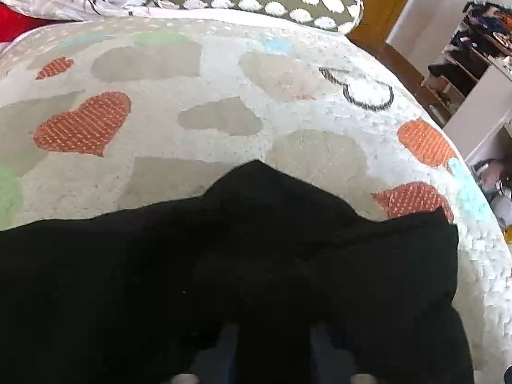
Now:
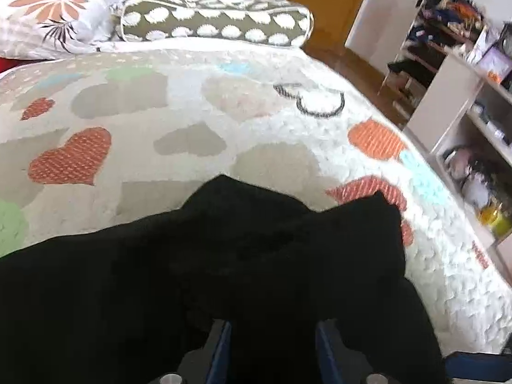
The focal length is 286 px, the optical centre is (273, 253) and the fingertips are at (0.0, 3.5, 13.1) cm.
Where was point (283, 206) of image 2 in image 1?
[324, 206]
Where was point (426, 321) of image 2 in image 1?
[467, 354]
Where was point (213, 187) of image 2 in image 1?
[244, 174]
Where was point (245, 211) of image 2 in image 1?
[279, 208]
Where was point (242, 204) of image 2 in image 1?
[276, 199]
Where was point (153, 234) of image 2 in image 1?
[167, 224]
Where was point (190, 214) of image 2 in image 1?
[213, 204]
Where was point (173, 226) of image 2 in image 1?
[191, 217]
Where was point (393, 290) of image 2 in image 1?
[437, 318]
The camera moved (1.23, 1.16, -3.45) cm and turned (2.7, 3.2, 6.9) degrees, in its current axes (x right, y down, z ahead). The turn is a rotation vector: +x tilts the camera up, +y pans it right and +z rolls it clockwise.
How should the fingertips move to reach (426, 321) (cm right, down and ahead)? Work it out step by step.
Match in image 1: (467, 354)
Lens distortion: too large to triangulate
Estimated depth ≈ 17.1 cm
Right of the camera ≈ 10.4 cm
Down from the camera ≈ 4.6 cm
From the fingertips = (right, down, depth) - fingertips = (10.4, 4.6, 17.1) - (0.0, 3.5, 13.1) = (10.4, 1.1, 4.0) cm
Between the fingers? no
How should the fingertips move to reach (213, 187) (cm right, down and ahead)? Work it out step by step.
Match in image 1: (244, 174)
Lens distortion: small
With the camera's turn undone = (244, 174) rotated by (-2.7, -3.2, -6.9) degrees = (220, 193)
Parallax in x = 220 - 213 = 7 px, too small to triangulate
Estimated depth ≈ 19.7 cm
Right of the camera ≈ -4.3 cm
Down from the camera ≈ -4.7 cm
From the fingertips = (right, down, depth) - fingertips = (-4.3, -4.7, 19.7) - (0.0, 3.5, 13.1) = (-4.3, -8.2, 6.6) cm
Between the fingers? no
